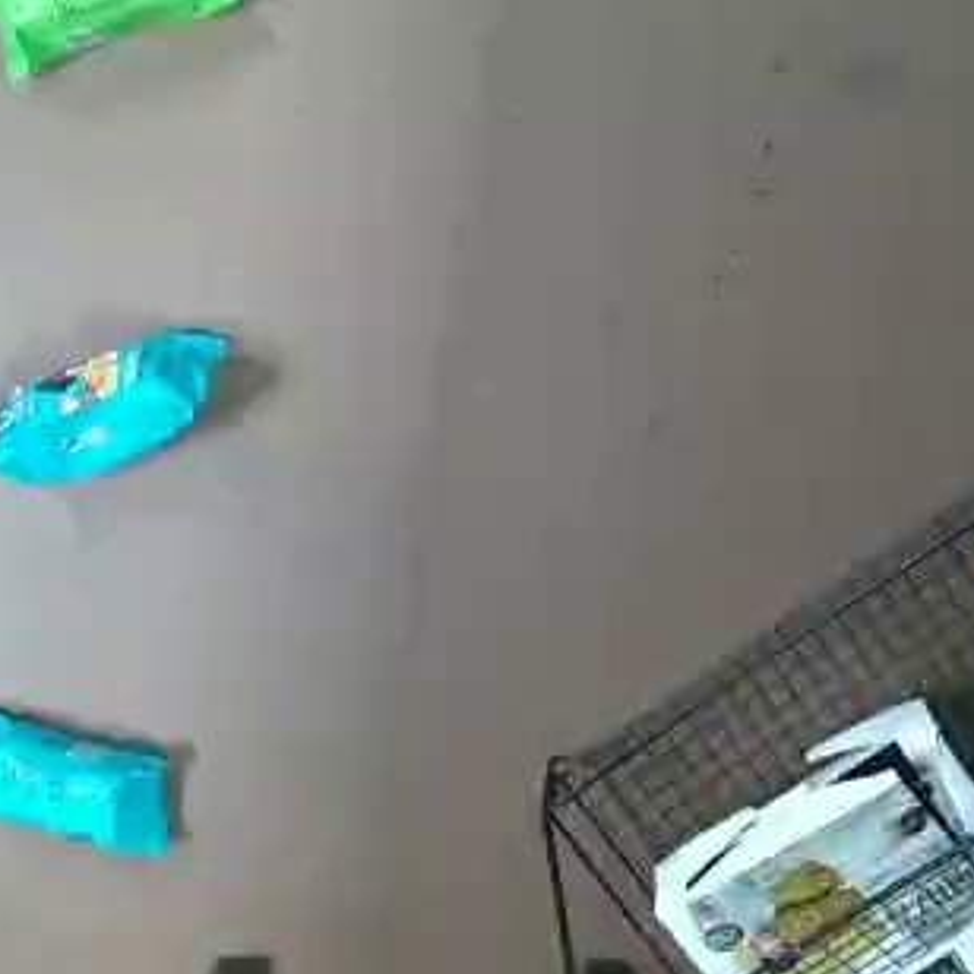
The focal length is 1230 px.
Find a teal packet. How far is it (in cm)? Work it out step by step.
Location: (14, 770)
Endpoints: (43, 826), (68, 731)
Size in pixels = √((68 − 43)² + (826 − 731)²) = 98 px
True size ≈ 5.0 cm
Depth = focal length × true size ÷ size in pixels = 1230 × 5.0 ÷ 98 = 62.8 cm
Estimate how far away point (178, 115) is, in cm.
58.5
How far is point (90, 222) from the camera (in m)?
0.600
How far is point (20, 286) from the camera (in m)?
0.610
